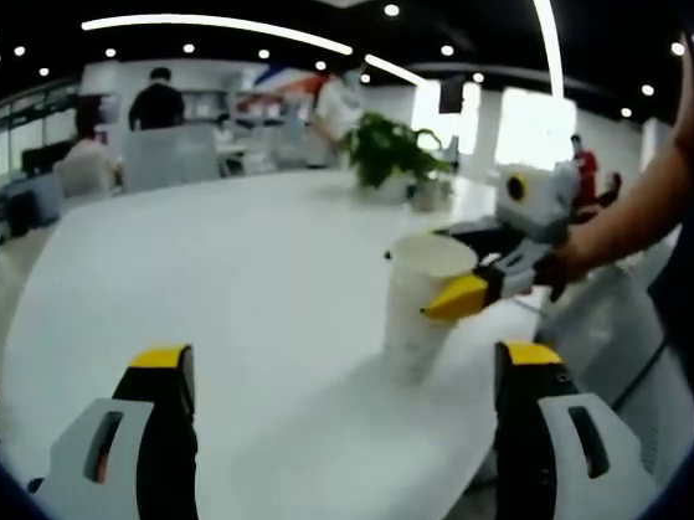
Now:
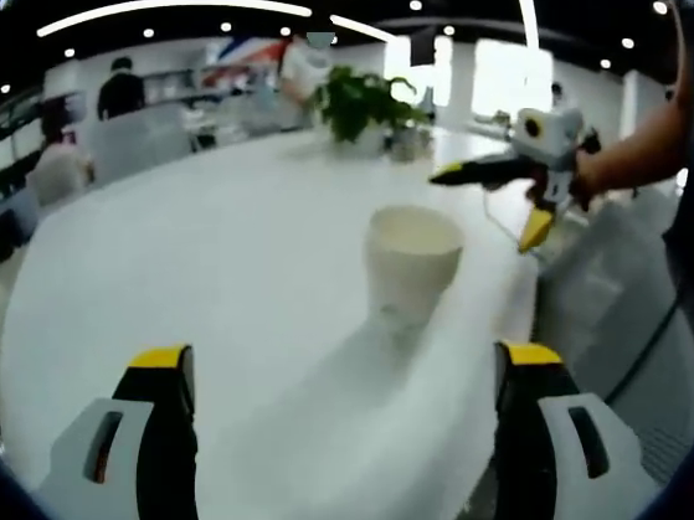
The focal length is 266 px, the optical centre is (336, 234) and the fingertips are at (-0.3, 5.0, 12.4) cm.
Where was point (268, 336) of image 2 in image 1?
[283, 360]
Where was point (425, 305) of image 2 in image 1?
[434, 337]
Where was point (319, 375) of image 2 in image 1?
[327, 397]
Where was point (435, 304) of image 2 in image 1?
[444, 339]
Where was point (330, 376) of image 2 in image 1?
[338, 400]
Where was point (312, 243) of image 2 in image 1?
[331, 283]
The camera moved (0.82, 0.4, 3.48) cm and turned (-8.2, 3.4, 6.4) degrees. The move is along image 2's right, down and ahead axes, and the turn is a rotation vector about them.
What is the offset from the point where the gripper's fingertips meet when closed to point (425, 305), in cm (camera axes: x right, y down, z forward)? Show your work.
Match in image 1: (434, 337)
Lens distortion: too large to triangulate
Depth ≈ 19.1 cm
Right of the camera ≈ 6.8 cm
Down from the camera ≈ 5.5 cm
From the fingertips = (right, down, depth) − fingertips = (6.8, 5.5, 19.1) − (-0.3, 5.0, 12.4) = (7.1, 0.5, 6.7) cm
Between the fingers? no
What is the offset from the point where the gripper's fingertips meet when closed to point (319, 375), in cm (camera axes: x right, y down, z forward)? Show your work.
Match in image 1: (327, 397)
Lens distortion: too large to triangulate
Depth ≈ 19.8 cm
Right of the camera ≈ -1.4 cm
Down from the camera ≈ 11.8 cm
From the fingertips = (right, down, depth) − fingertips = (-1.4, 11.8, 19.8) − (-0.3, 5.0, 12.4) = (-1.1, 6.8, 7.4) cm
Between the fingers? no
